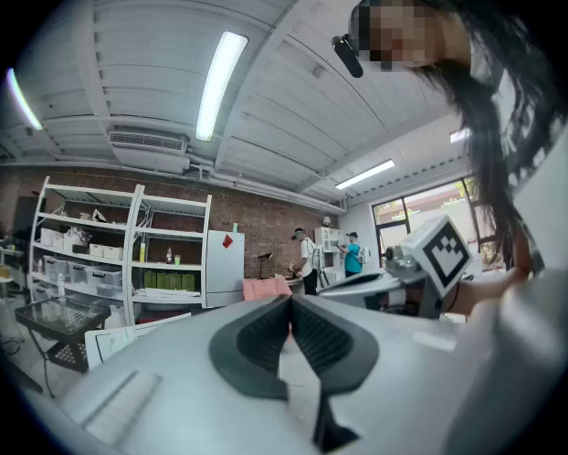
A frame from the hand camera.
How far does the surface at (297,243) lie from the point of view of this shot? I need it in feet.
That's 11 feet.
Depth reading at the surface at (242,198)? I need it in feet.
Looks like 9 feet.
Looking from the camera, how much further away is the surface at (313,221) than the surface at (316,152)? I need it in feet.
5 feet.
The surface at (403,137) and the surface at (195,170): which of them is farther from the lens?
The surface at (195,170), by depth.
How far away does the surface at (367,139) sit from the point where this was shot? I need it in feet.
I'd estimate 6 feet.
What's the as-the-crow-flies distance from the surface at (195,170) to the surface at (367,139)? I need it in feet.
10 feet
